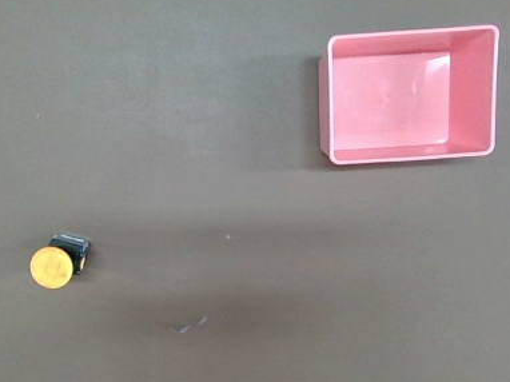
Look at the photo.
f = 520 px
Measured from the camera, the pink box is 0.510 m away.
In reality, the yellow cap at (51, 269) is 0.039 m wide.
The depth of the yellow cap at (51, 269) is 0.472 m.
